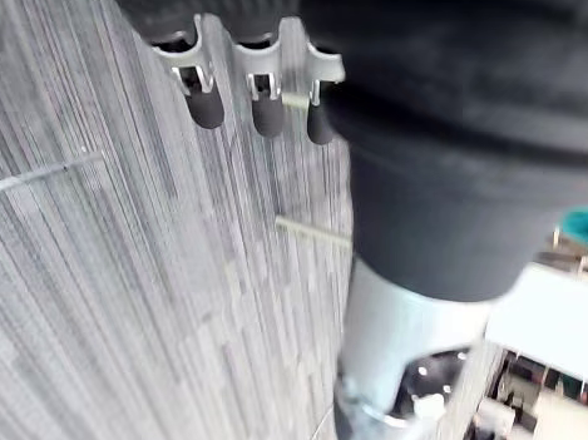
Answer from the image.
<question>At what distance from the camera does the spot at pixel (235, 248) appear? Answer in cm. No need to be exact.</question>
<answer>97 centimetres</answer>
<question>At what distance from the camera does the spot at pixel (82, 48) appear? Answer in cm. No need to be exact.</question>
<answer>61 centimetres</answer>
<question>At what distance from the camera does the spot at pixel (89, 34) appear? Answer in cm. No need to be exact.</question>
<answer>61 centimetres</answer>
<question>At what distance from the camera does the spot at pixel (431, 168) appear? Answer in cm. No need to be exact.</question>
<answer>6 centimetres</answer>
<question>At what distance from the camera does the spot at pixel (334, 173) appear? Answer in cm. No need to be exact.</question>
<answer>119 centimetres</answer>
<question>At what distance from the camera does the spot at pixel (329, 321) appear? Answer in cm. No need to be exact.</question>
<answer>142 centimetres</answer>
